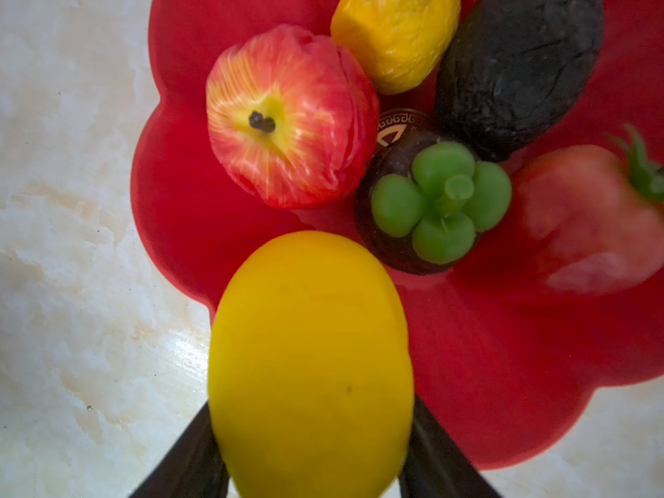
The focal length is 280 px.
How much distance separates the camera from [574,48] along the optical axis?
10.8 cm

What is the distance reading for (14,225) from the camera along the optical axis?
17.1 centimetres

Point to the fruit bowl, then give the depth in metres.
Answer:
[529, 387], 0.130 metres

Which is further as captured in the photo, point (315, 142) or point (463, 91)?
point (463, 91)

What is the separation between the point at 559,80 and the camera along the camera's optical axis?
0.361ft

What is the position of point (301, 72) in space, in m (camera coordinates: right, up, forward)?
(-0.010, 0.054, 0.089)

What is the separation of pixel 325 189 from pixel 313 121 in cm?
2.3

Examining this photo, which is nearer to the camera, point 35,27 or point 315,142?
point 315,142

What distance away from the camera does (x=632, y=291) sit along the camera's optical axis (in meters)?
0.130

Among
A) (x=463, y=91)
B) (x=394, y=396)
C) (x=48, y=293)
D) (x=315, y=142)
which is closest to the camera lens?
(x=394, y=396)

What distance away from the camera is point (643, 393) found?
0.172 m

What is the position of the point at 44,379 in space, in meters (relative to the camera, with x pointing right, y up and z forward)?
(-0.195, -0.083, 0.179)

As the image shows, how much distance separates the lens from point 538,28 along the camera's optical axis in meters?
0.106

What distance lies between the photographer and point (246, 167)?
0.337 ft

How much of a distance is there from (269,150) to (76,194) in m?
0.159

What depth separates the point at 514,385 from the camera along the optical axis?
13.3cm

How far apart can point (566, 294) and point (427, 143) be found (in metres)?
0.080

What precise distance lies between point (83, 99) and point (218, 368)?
195 mm

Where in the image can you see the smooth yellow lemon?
(309, 345)
